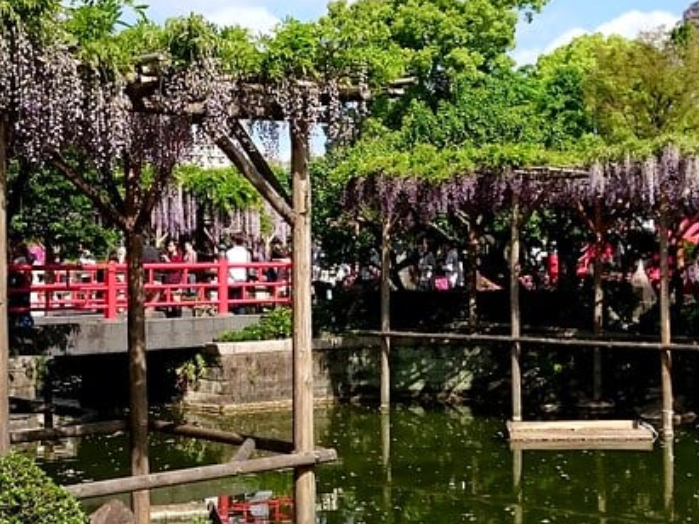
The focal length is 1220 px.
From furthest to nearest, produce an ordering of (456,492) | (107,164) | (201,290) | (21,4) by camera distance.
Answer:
(201,290), (456,492), (107,164), (21,4)

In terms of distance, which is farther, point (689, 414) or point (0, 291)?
point (689, 414)

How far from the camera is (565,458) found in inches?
636

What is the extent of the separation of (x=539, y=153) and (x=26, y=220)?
8.91m

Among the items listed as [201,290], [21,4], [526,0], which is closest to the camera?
[21,4]

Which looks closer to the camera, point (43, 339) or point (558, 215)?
point (43, 339)

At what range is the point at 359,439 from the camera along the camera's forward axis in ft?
60.3

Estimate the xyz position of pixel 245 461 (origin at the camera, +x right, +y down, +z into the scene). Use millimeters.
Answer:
(-731, 1421, 8848)

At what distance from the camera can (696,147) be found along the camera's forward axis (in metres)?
16.8

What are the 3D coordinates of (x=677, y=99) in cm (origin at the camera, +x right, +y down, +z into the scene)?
(808, -400, 2953)

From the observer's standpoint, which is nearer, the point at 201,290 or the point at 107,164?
the point at 107,164

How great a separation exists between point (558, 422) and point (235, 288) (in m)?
7.02

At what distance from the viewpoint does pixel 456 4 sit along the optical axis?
113 ft

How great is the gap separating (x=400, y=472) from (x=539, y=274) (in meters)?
10.3

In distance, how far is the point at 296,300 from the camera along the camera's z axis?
361 inches

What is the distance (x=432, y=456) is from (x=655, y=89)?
51.6ft

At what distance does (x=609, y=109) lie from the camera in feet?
99.3

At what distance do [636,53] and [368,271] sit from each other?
962cm

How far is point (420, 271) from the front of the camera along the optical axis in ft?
90.3

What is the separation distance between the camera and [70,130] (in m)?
8.72

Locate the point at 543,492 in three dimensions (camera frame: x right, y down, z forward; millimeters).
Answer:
(2271, 2688, 14254)

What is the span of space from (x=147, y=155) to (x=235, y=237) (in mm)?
24271

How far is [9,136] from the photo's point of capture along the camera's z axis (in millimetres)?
8585
